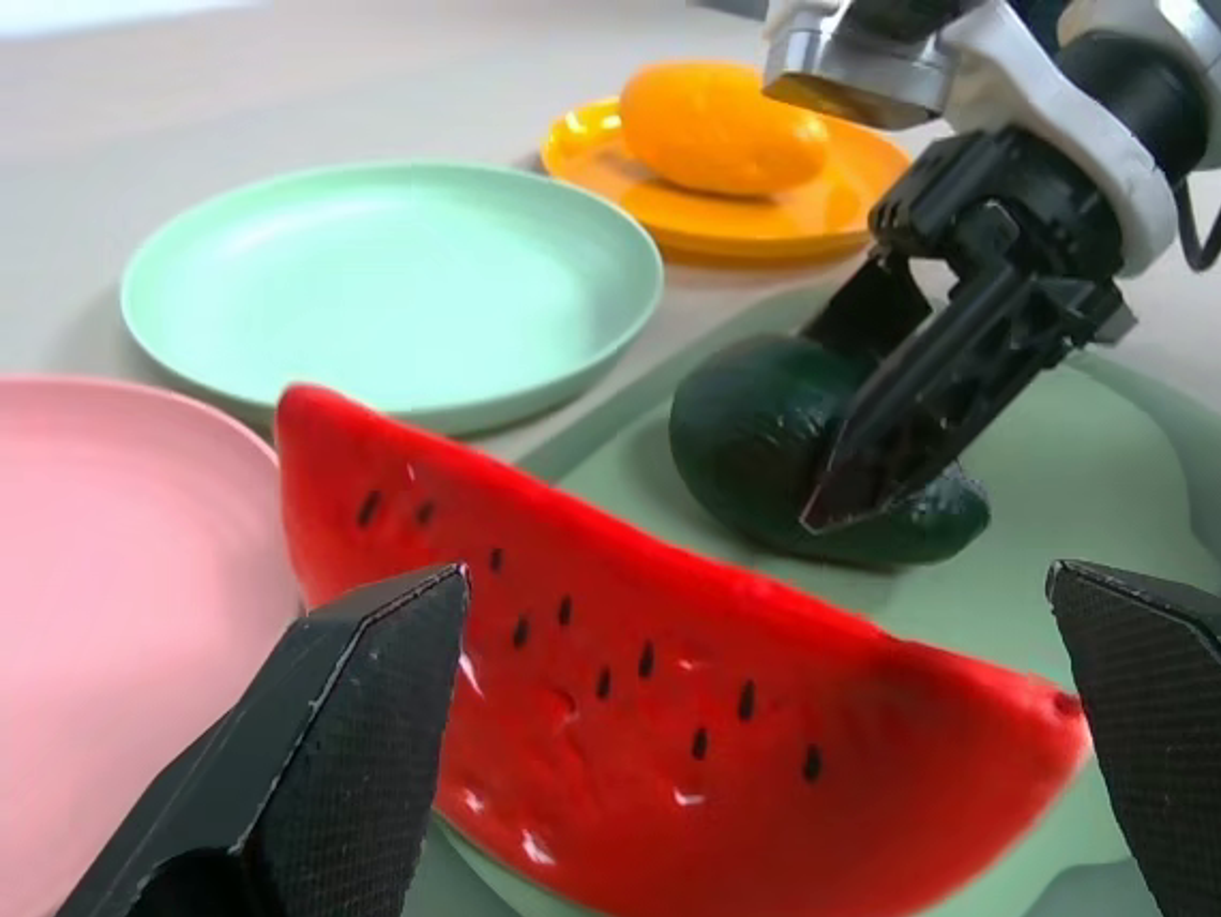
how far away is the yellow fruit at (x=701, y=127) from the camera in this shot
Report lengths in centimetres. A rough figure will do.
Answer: 40 cm
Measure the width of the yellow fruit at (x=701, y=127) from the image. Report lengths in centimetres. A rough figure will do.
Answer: 6 cm
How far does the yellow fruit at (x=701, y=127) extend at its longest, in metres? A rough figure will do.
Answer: 0.10 m
